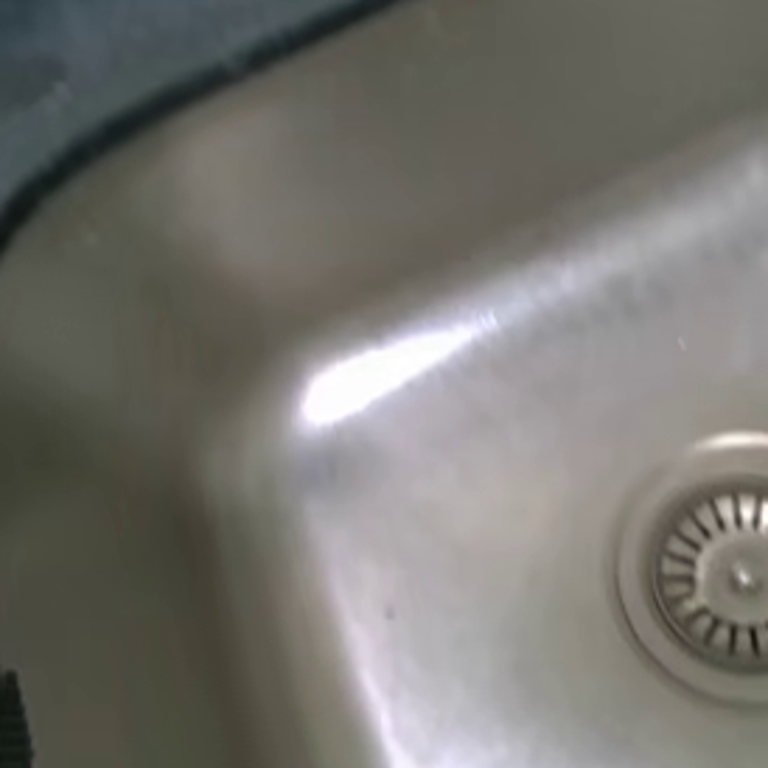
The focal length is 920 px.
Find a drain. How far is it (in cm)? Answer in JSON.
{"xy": [755, 573], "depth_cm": 37.8}
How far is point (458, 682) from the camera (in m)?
0.38
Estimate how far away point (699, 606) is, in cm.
37.7
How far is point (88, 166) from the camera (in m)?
0.30
